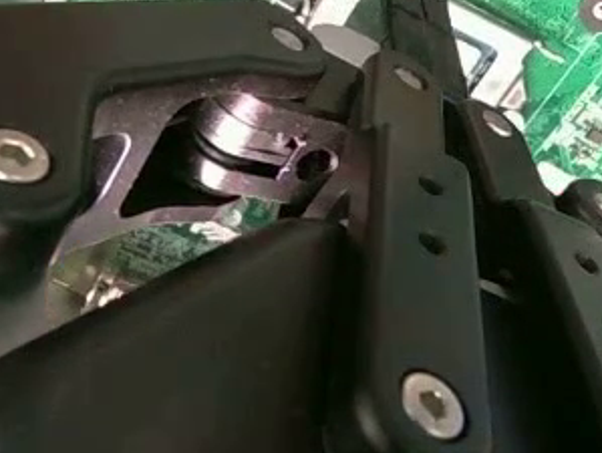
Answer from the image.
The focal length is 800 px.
does the camera sit more than 6 cm from the surface at (435, 230)
Yes.
Which of the surface at (429, 192) and the surface at (168, 339) is the camera farther from?
The surface at (429, 192).
closer to camera: the surface at (11, 220) or the surface at (111, 278)?
The surface at (11, 220).
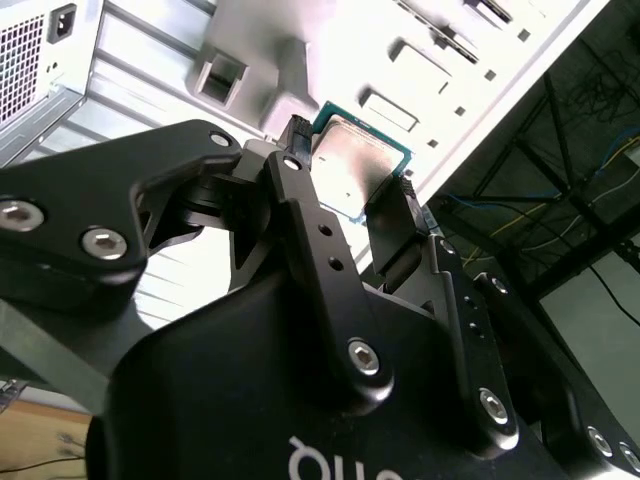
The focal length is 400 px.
does the camera sit more than 20 cm from the surface at (180, 116)
Yes.
Which of the surface at (168, 265) and the surface at (637, 281) is the camera farther from?
The surface at (637, 281).
closer to camera: the surface at (68, 372) or the surface at (531, 239)?
The surface at (68, 372).
